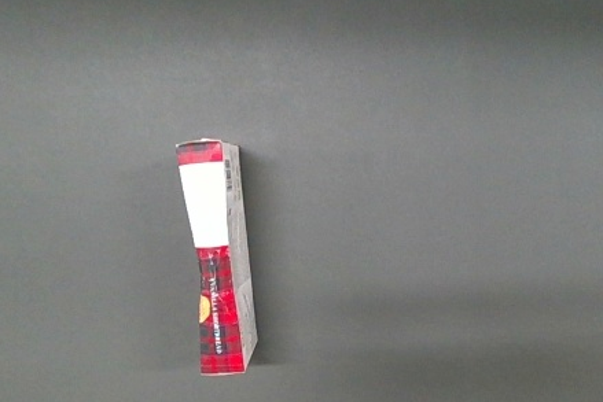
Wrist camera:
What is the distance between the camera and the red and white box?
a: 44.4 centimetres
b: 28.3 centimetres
a
